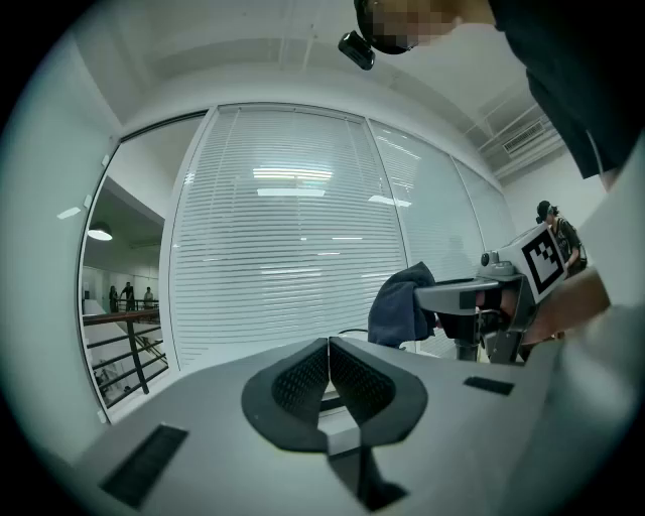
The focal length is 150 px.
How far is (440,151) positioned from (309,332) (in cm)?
211.5

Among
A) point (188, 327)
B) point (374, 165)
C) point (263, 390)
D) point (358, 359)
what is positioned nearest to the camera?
point (263, 390)

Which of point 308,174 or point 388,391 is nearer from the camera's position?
point 388,391

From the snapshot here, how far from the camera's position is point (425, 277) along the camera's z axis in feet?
0.532

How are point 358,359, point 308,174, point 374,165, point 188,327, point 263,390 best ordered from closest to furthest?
point 263,390
point 358,359
point 188,327
point 308,174
point 374,165

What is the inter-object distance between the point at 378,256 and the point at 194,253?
31.85 inches

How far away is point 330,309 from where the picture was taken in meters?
0.600

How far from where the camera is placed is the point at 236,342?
18.93 inches

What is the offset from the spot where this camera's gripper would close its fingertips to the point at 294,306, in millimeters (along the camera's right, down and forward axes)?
(-125, 133, 459)

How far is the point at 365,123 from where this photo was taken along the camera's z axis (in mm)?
932

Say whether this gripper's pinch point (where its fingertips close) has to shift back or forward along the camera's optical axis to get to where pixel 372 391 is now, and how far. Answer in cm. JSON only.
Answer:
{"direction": "back", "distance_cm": 4.9}

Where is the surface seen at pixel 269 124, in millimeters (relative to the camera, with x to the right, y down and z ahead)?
(-336, -818, 713)

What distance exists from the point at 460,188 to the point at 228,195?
192.9cm

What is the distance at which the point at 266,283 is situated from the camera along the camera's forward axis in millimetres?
559

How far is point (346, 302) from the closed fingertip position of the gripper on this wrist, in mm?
537

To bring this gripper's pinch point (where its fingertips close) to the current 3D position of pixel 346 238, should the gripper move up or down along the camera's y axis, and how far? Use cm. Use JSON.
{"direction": "up", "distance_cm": 14.8}

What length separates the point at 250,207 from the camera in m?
0.598

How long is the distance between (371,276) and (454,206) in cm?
109.7

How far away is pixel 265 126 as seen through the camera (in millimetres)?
703

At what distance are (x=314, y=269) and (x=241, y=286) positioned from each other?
29.7cm

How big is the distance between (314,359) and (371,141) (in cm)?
125.7

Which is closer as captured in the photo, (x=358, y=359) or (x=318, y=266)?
(x=358, y=359)

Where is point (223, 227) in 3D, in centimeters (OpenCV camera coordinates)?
(-41.7, -13.0, 55.0)

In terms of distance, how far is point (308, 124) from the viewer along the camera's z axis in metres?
0.791

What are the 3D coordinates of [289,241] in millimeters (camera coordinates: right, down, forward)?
(-146, -73, 616)

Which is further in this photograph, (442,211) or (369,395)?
(442,211)

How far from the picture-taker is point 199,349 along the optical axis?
1.412ft
